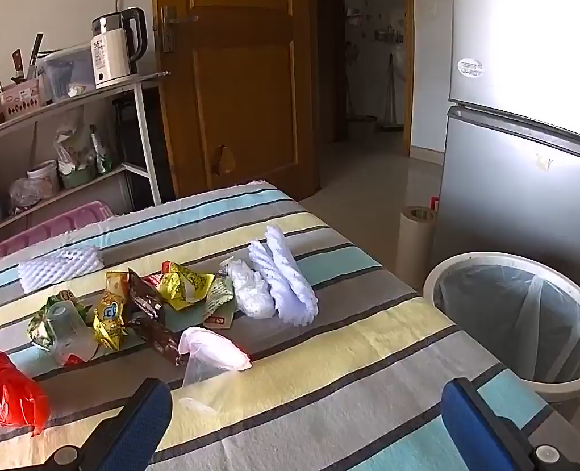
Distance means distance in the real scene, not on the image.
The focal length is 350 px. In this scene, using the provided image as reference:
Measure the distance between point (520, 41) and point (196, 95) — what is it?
1.080 m

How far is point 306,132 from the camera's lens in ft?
5.531

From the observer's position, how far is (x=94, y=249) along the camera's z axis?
347 millimetres

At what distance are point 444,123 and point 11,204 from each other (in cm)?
257.7

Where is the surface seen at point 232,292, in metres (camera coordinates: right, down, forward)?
(-0.048, 0.047, 0.283)

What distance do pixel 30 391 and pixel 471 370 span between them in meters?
0.301

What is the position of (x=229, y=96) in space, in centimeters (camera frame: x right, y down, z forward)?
(-24.5, -56.8, 132.5)

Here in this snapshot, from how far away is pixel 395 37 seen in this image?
3245 millimetres

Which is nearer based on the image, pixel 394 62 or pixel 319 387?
pixel 319 387

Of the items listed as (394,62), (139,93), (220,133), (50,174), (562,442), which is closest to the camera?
(562,442)

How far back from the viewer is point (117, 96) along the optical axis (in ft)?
4.185

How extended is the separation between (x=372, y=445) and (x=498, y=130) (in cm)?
67.6

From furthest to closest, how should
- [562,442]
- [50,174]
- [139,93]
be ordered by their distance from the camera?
[50,174] → [139,93] → [562,442]

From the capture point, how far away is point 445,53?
2.049m

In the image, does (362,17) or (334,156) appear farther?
(362,17)

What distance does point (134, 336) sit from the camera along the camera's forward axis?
262mm

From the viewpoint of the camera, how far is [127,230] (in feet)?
1.471

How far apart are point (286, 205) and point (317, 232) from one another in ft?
0.305

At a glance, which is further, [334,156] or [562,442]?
[334,156]

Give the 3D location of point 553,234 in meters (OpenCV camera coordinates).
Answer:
(0.546, -0.022, 0.578)

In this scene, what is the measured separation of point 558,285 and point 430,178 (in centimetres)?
190.5

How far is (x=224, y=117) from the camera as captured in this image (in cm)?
134.2

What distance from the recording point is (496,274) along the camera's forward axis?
0.419 meters
